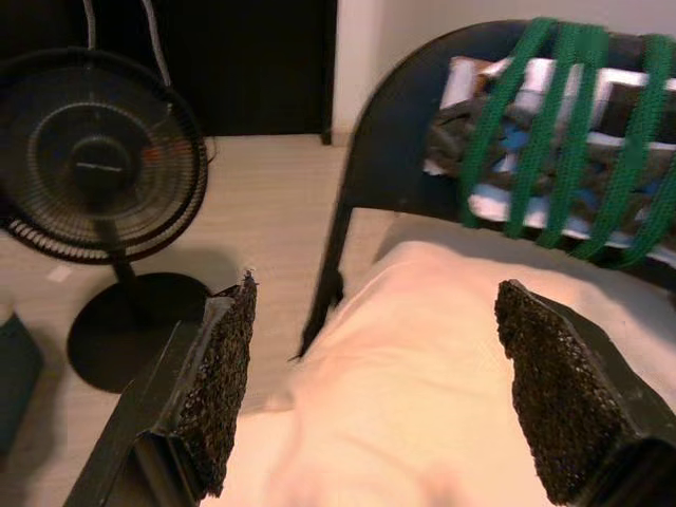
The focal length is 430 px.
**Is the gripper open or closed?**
It is open.

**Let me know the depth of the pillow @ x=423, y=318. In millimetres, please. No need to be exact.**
It's roughly 345 millimeters from the lens.

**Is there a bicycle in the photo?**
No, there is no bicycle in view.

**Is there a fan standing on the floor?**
Yes, there is.

